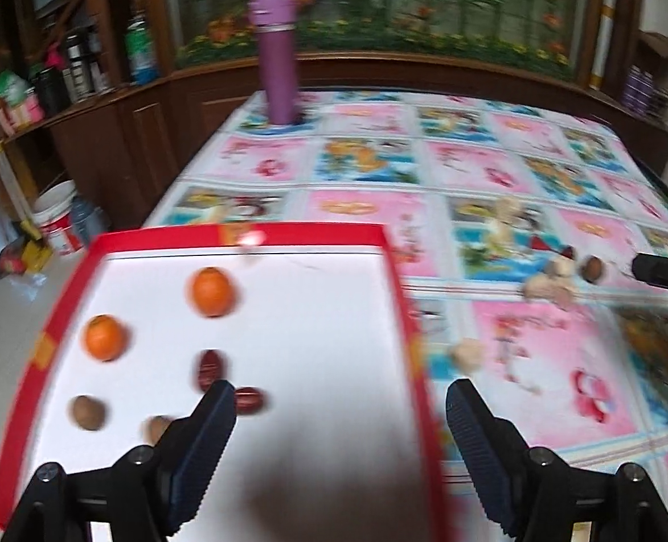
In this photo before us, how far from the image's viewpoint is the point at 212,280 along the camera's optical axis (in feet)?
0.731

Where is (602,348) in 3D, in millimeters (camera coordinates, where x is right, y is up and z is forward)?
(215, -58, 215)

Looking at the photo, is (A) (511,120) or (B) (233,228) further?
(A) (511,120)

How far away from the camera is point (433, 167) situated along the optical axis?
410 mm

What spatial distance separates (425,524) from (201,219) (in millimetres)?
320

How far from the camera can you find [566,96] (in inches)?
43.46

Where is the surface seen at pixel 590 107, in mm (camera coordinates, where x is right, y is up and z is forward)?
(1109, 742, 1101)

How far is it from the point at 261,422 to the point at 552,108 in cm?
157.5

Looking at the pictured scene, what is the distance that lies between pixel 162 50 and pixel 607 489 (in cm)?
160.2

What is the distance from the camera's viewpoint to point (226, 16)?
3.504 ft

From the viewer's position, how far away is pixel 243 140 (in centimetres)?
48.1

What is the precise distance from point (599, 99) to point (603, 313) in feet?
4.774

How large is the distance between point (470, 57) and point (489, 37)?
0.453 feet

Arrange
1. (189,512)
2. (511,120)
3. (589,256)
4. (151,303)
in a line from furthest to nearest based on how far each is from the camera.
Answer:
(511,120)
(589,256)
(151,303)
(189,512)

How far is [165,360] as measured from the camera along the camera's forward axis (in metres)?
0.208

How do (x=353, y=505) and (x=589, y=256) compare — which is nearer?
(x=353, y=505)

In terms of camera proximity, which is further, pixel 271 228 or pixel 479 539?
pixel 271 228

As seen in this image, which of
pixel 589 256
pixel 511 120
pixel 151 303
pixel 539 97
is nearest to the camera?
pixel 151 303

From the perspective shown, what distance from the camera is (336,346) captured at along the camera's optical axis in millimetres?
222

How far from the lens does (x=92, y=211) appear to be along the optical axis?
1.288 m

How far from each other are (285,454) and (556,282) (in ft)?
0.826

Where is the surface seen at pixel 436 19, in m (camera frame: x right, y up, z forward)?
(0.393, 1.002, 1.073)

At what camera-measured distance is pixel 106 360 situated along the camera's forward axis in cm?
20.4
